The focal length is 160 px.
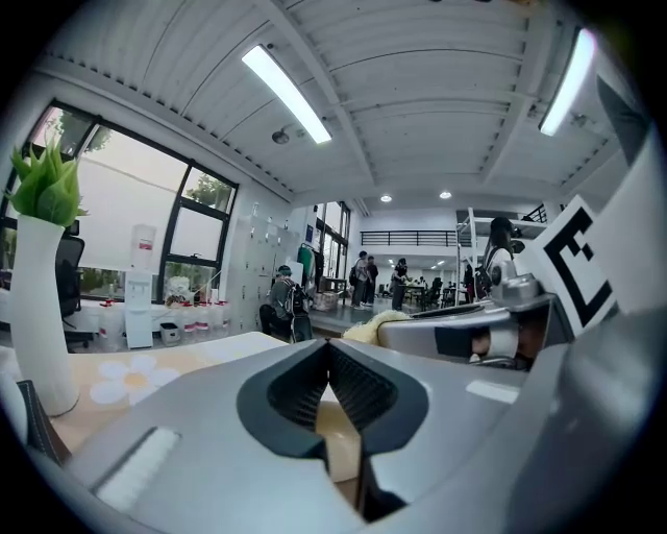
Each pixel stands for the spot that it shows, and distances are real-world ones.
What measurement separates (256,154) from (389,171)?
7.400ft

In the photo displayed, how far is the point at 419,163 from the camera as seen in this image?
6.631 feet

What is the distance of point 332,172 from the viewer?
262.3cm

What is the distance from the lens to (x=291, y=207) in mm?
3573

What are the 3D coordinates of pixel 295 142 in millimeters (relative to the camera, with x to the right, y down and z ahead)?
(-493, -1795, 1933)

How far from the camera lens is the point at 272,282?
2.599 metres

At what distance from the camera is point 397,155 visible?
1973 millimetres

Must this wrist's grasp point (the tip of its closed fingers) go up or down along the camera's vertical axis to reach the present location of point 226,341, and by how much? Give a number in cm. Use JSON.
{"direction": "down", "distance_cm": 17.8}

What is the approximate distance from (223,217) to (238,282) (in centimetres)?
121.8

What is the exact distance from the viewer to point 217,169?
2047mm

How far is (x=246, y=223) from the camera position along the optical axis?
2.193 meters

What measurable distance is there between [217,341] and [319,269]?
3.663m

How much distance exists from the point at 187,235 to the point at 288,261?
1762 millimetres

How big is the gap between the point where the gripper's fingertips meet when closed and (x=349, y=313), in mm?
3473

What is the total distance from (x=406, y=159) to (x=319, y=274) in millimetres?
3122

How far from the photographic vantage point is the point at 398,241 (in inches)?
196.49

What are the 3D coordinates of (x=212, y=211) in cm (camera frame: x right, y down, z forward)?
(-192.8, -89.0, 217.1)

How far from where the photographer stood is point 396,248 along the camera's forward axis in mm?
4989

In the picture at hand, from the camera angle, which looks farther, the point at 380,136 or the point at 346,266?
the point at 346,266

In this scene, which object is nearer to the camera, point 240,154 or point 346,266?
point 240,154

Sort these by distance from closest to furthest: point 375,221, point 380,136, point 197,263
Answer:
point 380,136
point 197,263
point 375,221

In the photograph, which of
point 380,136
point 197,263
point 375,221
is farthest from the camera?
point 375,221

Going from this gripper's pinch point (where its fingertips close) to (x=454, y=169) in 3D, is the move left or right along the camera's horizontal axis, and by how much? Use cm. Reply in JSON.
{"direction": "right", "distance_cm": 203.8}

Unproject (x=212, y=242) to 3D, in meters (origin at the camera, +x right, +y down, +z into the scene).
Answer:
(-1.925, -0.373, 2.231)

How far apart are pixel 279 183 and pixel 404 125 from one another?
2.548 m

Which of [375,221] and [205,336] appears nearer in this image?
[205,336]

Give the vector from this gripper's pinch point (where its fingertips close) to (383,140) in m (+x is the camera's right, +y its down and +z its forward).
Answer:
(0.716, -1.739, 1.625)
